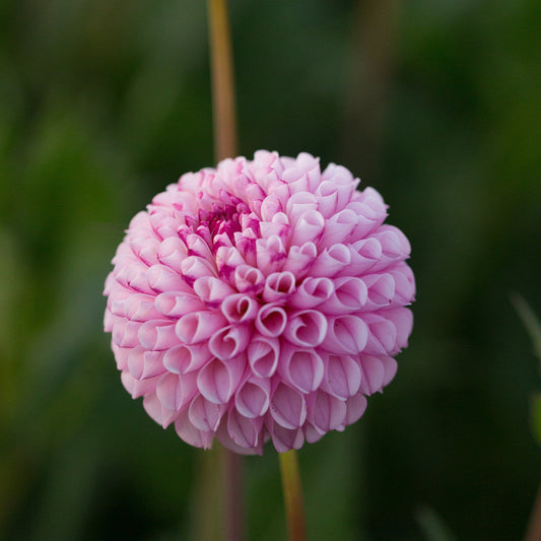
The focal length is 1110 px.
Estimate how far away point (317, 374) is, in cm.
19.8
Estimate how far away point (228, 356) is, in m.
0.20
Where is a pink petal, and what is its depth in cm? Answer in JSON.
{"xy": [199, 326], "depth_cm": 19.9}
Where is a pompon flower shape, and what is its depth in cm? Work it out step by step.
Pixel: (260, 302)
Edges: (123, 379), (397, 229)
Size in pixels = √((397 − 123)² + (379 − 229)²) = 312 px
Physical size ≈ 5.8 cm
Depth = focal length × physical size / size in pixels = 1110 × 5.8 / 312 = 20.6 cm
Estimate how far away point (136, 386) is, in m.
0.21
